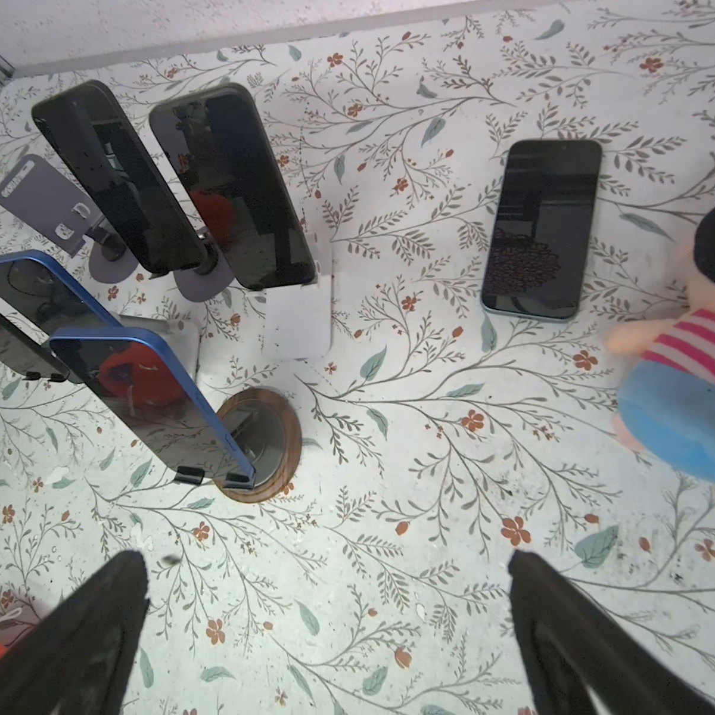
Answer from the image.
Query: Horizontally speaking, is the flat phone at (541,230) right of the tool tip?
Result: Yes
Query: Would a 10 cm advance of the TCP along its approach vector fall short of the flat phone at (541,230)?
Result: Yes
